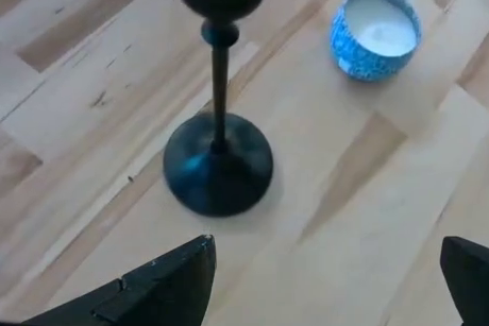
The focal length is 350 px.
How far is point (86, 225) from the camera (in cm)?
19.9
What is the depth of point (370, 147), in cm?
25.3
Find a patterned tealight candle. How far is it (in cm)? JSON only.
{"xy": [374, 24], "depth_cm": 24.4}
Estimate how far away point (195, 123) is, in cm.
21.4
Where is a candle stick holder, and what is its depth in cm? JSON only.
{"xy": [219, 164], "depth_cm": 20.2}
